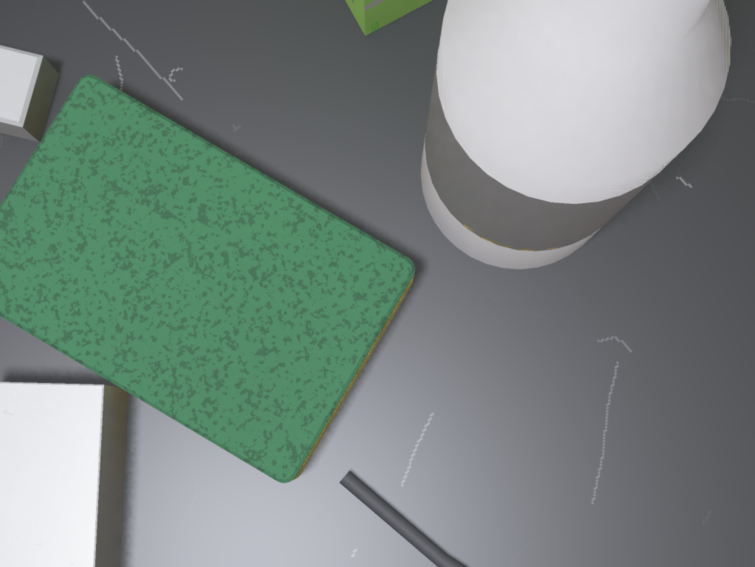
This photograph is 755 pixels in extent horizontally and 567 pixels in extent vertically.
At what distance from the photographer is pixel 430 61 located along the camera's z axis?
41.8 cm

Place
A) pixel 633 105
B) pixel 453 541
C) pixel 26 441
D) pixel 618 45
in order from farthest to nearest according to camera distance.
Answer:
1. pixel 453 541
2. pixel 26 441
3. pixel 633 105
4. pixel 618 45

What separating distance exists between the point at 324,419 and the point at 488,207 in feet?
0.28

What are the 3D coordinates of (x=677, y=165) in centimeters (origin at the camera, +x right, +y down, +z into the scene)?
(9.3, -3.7, 41.4)

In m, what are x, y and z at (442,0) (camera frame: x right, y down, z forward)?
(0.020, -0.089, 0.420)

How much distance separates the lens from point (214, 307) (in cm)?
37.8

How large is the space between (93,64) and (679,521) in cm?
22.8

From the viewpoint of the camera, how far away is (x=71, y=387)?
0.37 meters

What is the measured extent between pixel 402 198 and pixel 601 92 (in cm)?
17.2

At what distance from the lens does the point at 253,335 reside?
377 millimetres

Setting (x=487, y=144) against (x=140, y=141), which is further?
(x=140, y=141)

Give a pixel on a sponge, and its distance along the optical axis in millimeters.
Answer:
(192, 278), 378 millimeters

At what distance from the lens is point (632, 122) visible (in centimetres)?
25.4

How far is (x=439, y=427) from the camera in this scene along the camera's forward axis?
0.41 metres

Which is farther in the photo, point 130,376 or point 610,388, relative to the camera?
point 610,388

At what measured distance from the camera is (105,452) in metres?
0.37

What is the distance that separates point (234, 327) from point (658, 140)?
0.15m

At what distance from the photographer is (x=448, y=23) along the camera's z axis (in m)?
0.27
